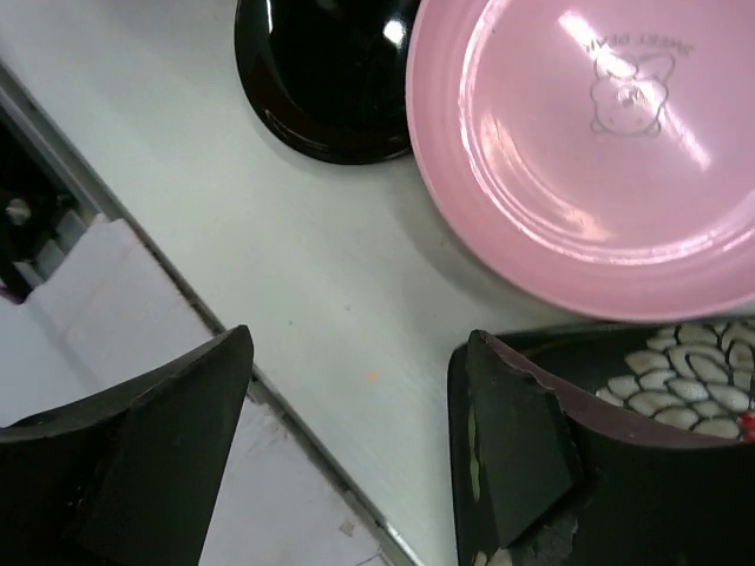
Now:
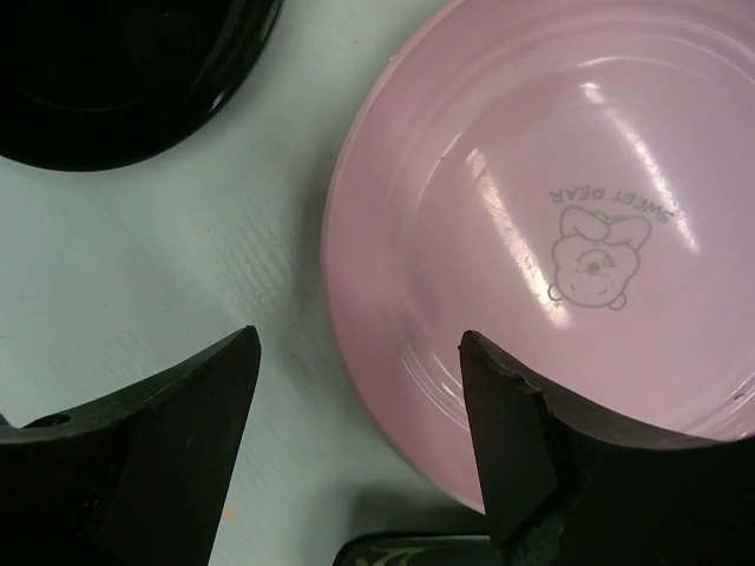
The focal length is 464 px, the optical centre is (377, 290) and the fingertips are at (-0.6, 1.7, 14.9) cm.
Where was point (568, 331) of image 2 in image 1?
[610, 159]
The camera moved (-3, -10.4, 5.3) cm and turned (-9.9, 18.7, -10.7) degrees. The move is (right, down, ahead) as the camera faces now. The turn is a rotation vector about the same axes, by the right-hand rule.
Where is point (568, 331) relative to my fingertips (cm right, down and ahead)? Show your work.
In image 1: (610, 159)
Lens distortion: small
Without the rotation = (610, 159) rotated by (9.9, -18.7, 10.7) degrees = (475, 118)
Disparity in y = 118 - 331 = -213 px
Pixels from centre = 118 - 290 = -172 px
Depth = (focal length × move down - pixels from centre × move ahead) / disparity = (464 × (-10.4) - (-172) × 5.3) / (-213) = (-4825.6 - (-911.6)) / (-213) = -3914 / (-213) = 18.4 cm
Right of the camera = (x - centre x) × depth / focal length = (568 - 377) × 18.4 / 464 = 7.6 cm
Down from the camera = (y - centre y) × depth / focal length = (331 - 290) × 18.4 / 464 = 1.6 cm
Offset = (right, down, depth) - fingertips = (7.6, 1.6, 18.4) - (-0.6, 1.7, 14.9) = (8.2, -0.1, 3.5) cm
Is that point where the fingertips would close? no
